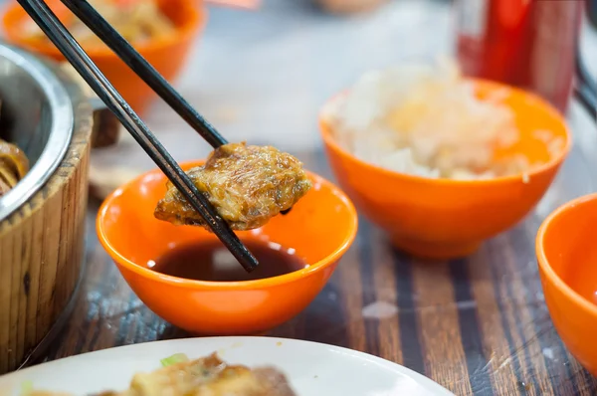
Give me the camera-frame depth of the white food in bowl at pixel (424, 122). Looks like 0.494 m.
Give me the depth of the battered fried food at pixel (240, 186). Looks like 0.400 m.
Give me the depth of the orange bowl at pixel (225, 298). Looks like 0.389 m.
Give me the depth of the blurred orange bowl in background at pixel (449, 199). Looks like 0.448 m.
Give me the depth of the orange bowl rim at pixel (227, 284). Looks like 0.383 m.
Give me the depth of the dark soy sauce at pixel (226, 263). Looks like 0.435 m.
